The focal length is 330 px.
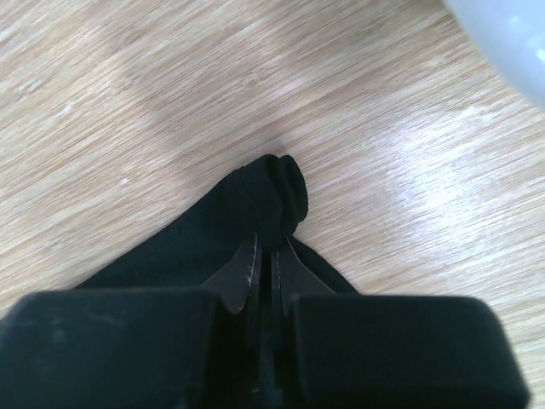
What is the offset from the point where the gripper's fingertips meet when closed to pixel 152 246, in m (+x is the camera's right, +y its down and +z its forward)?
(-0.056, 0.003, 0.011)

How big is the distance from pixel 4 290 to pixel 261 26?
0.631 ft

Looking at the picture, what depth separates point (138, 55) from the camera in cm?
14.2

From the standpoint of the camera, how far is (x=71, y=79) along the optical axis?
5.86 inches

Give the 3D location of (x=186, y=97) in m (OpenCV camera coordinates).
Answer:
(-0.038, -0.046, 0.144)

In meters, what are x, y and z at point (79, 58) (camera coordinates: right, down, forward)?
(-0.086, -0.064, 0.146)

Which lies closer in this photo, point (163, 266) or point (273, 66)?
point (273, 66)

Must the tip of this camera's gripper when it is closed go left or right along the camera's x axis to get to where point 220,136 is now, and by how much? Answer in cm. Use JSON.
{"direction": "left", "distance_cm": 2.0}

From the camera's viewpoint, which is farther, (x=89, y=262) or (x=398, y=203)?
(x=89, y=262)

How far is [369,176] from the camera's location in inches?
5.58

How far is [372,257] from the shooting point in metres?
0.15

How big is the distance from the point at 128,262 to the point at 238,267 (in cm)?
8.9

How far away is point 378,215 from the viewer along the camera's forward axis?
145mm

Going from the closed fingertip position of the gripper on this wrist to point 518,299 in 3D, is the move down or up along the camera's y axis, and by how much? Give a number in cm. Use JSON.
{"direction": "down", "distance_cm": 2.4}

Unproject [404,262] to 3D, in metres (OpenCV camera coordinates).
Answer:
(0.058, 0.026, 0.149)

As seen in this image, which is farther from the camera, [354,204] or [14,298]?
[14,298]

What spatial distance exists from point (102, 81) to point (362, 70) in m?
0.11

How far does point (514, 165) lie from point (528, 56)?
0.04 m

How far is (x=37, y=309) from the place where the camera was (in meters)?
0.03

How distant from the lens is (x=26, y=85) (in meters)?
0.15

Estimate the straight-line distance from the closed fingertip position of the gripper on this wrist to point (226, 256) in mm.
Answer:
22

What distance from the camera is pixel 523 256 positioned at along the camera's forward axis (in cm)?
14.1

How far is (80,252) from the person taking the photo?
0.17 meters

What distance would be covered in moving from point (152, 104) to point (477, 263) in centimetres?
15.9

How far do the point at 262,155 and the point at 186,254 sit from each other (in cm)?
5.9

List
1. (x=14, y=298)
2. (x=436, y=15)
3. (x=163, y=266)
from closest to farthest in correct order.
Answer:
(x=436, y=15) → (x=163, y=266) → (x=14, y=298)

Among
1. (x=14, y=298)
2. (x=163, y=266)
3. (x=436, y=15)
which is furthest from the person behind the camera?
(x=14, y=298)
